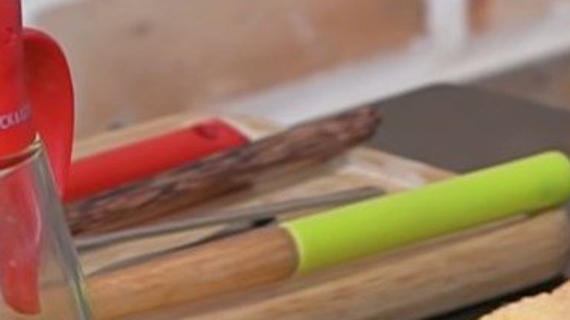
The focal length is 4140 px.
Query: Quick one: depth of the knife with red handle at 148,157? Reply in plain English.
Result: 6.1 feet from the camera.
